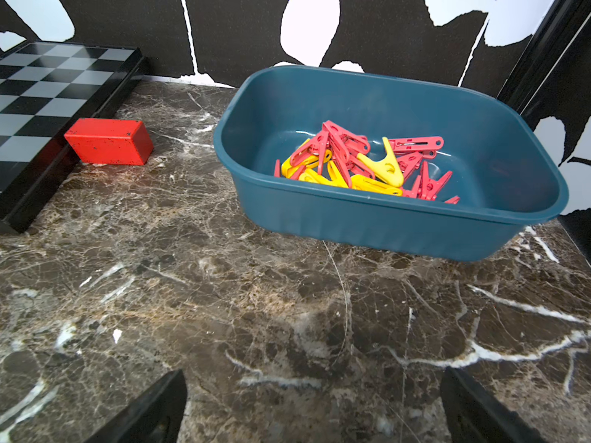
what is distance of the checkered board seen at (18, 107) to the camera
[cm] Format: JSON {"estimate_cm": 24.4}
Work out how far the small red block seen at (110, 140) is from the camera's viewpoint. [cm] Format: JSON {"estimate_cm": 23.4}
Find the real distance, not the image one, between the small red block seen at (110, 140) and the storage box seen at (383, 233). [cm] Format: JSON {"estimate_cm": 25.2}
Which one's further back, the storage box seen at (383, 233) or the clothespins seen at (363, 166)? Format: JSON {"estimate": "clothespins"}
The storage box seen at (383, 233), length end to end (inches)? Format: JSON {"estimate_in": 9.6}
